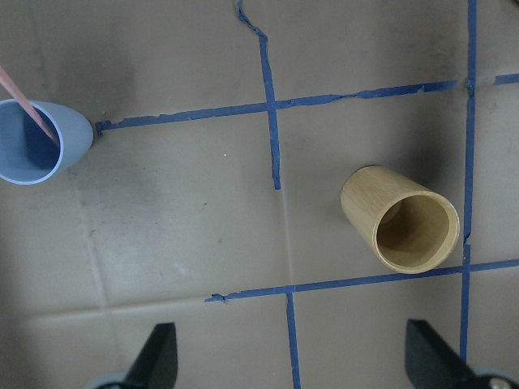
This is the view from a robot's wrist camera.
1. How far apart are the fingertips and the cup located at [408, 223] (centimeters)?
The gap is 31.5 cm.
